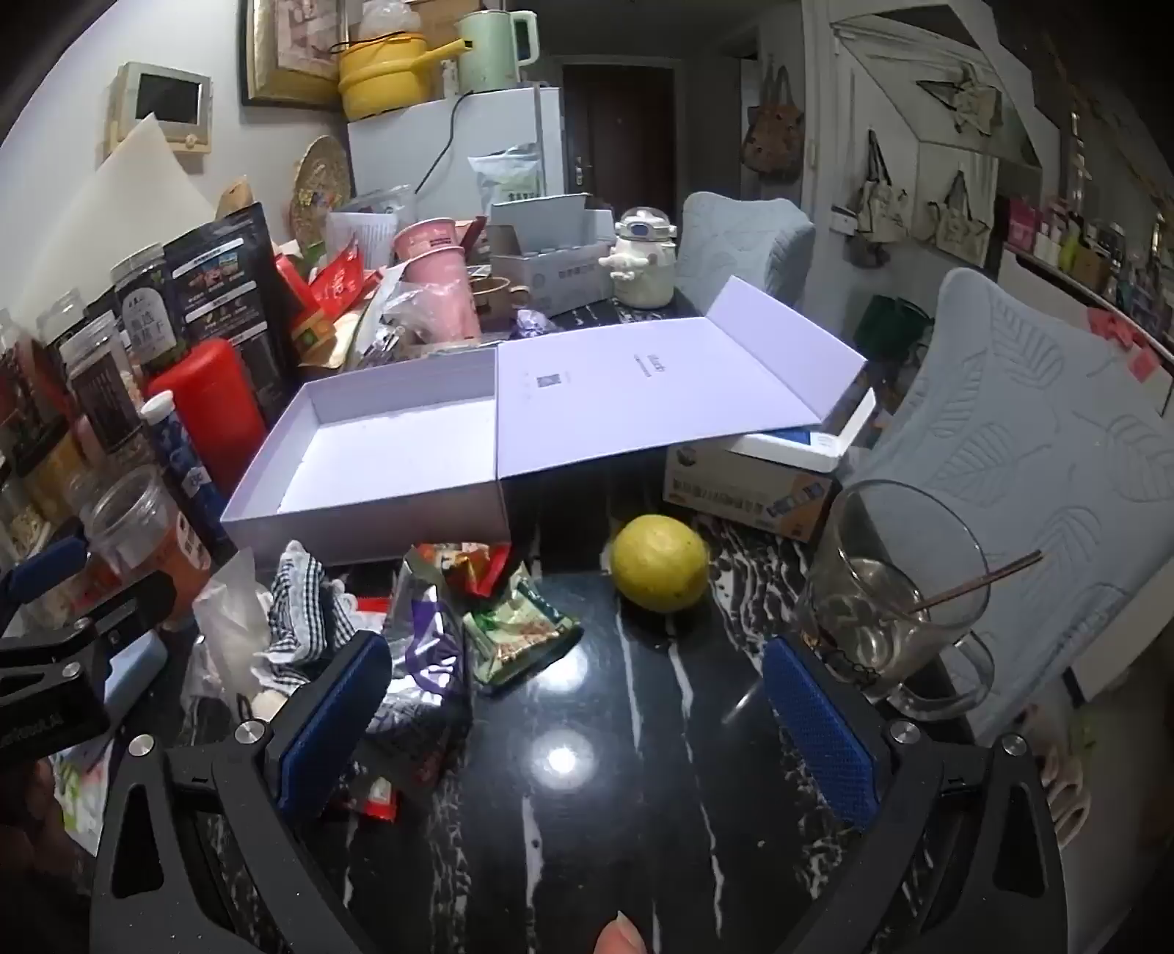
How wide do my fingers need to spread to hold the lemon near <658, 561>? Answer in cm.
Roughly 6.2cm.
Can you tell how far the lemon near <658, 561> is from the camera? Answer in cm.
That's 23.7cm.
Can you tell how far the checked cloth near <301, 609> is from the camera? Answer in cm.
Maybe 19.9cm.
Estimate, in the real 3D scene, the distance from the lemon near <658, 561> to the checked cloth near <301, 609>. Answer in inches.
~7.6in
